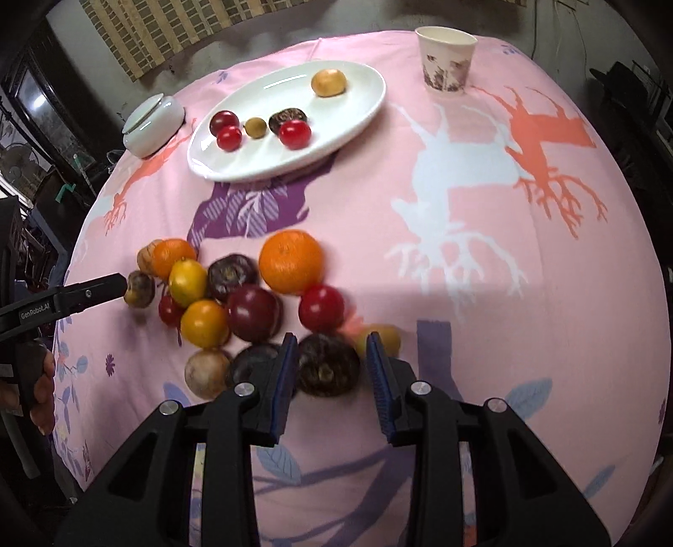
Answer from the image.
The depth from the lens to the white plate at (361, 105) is 25 cm.
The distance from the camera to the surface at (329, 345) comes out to 15 cm.
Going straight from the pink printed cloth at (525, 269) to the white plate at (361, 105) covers 24 cm.
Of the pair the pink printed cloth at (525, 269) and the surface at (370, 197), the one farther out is the surface at (370, 197).
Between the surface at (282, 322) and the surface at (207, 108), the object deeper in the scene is the surface at (207, 108).
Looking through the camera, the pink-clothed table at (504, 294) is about 15 cm away.
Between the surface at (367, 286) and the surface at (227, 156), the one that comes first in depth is the surface at (367, 286).
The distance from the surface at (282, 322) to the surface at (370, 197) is 12 cm.
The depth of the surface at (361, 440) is 14 cm.
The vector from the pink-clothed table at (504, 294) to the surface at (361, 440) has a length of 14 cm.
